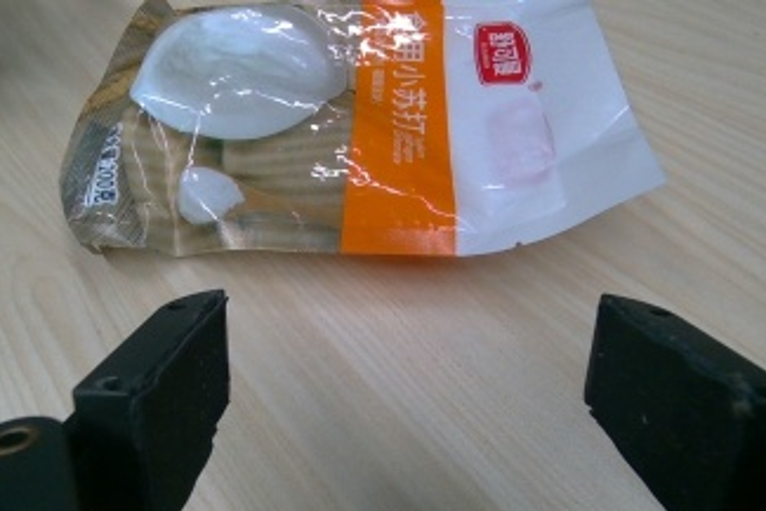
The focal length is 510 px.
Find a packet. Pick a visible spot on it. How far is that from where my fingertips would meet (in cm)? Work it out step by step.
Where the fingertips would meet: pixel (398, 312), depth ≈ 11.2 cm
Packet: pixel (373, 125), depth ≈ 18.7 cm
Ahead = object depth − fingertip depth = 18.7 − 11.2 = 7.5 cm
Right of the fingertips ≈ -0.3 cm
Down from the fingertips ≈ -6.4 cm
Distance = √(ahead² + right² + down²) = √(7.5² + (-0.3)² + (-6.4)²) = 9.9 cm
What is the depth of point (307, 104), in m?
0.189
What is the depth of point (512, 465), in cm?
14.1
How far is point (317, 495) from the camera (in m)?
0.138
